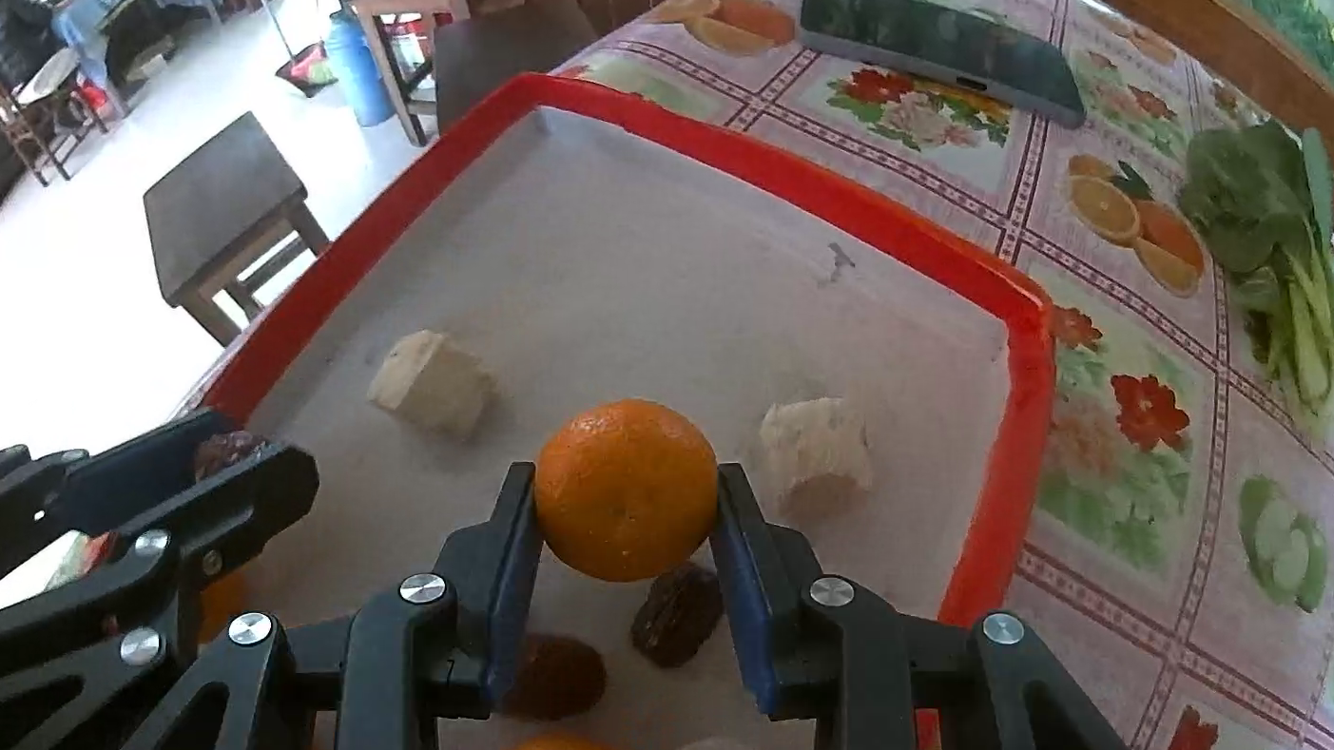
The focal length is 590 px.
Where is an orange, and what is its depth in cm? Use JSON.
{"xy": [624, 491], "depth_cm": 9.8}
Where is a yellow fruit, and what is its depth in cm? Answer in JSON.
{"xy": [1105, 208], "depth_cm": 19.1}
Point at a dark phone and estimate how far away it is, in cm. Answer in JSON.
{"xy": [846, 19], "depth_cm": 25.8}
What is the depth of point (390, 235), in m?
0.184
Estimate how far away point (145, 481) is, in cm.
10.6
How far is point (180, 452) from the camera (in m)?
0.116
